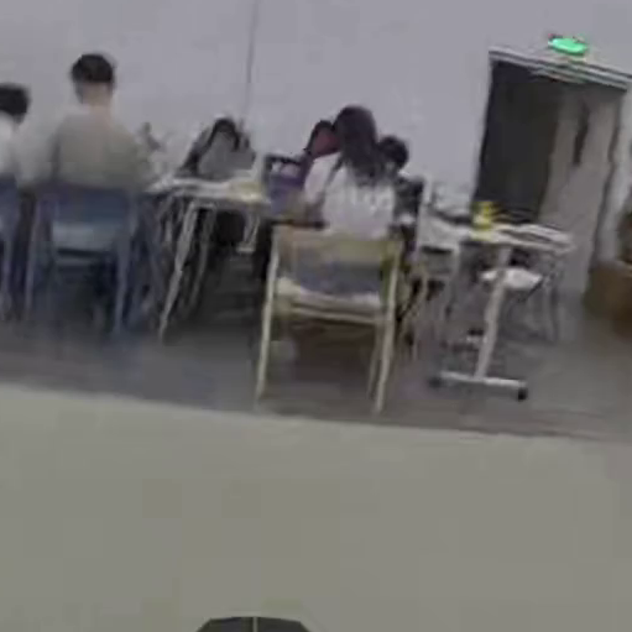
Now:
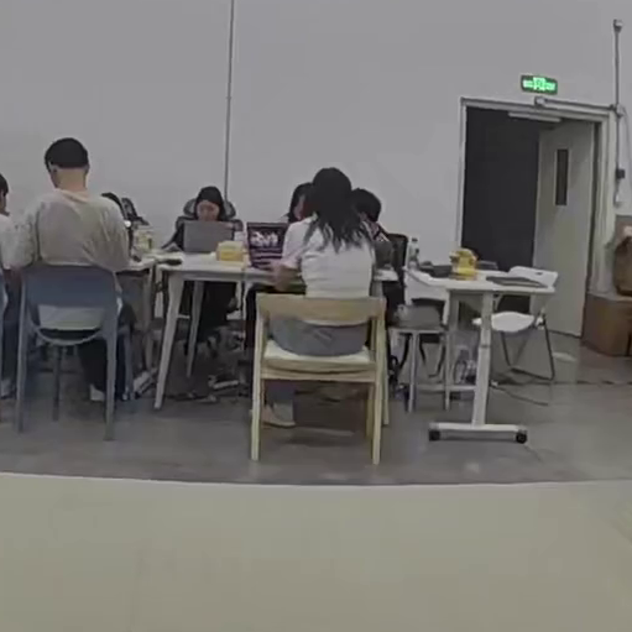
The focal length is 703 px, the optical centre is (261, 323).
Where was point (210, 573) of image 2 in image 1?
[235, 504]
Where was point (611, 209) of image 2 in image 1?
[626, 178]
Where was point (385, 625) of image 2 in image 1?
[410, 569]
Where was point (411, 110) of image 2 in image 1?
[437, 57]
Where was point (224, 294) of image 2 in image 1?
[235, 225]
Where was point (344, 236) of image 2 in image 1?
[368, 177]
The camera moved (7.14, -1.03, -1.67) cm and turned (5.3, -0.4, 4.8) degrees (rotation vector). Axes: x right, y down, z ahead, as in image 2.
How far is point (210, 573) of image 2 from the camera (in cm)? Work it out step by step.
Same point in image 1: (235, 504)
Lens distortion: too large to triangulate
Estimated depth ≈ 102.4 cm
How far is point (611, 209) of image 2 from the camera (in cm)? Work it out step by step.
Same point in image 1: (626, 178)
Lens distortion: too large to triangulate
Estimated depth ≈ 611.3 cm
